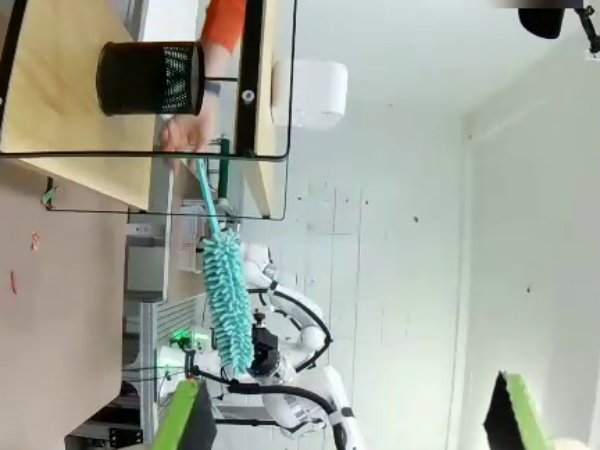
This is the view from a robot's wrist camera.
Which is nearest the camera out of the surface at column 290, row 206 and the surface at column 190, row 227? the surface at column 190, row 227
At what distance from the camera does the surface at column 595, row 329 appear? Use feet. about 6.8 ft
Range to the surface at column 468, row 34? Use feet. about 8.8 ft
